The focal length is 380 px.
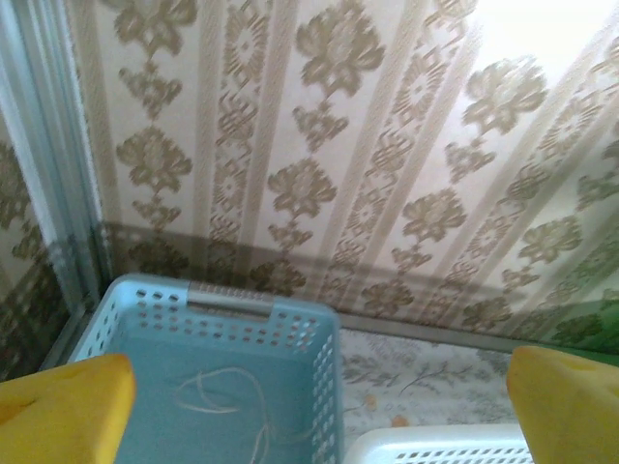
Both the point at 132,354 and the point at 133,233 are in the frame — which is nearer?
the point at 132,354

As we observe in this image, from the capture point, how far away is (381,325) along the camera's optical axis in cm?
49.5

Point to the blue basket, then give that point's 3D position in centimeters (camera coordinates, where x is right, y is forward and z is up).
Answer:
(324, 387), at (1.1, 34.3, -14.1)

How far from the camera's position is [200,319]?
14.50 inches

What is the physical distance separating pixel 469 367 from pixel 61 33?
1.707ft

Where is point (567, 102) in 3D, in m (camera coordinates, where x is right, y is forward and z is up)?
(0.212, 0.310, 0.108)

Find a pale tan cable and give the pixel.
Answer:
(221, 410)

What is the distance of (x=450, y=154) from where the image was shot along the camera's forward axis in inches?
13.58

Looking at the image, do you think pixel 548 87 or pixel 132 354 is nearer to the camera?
pixel 548 87

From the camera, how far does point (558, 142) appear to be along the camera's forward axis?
33.5cm

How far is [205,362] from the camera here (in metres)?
0.379

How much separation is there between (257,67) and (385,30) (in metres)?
0.100

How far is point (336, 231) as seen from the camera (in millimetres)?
410

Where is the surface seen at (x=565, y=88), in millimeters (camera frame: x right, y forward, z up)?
(205, 302, 117)

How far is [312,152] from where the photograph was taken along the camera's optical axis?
1.132ft

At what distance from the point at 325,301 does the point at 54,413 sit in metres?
0.428

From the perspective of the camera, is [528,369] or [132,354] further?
[132,354]

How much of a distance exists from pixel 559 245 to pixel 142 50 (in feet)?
1.490

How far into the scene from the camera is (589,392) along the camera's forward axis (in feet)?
0.223
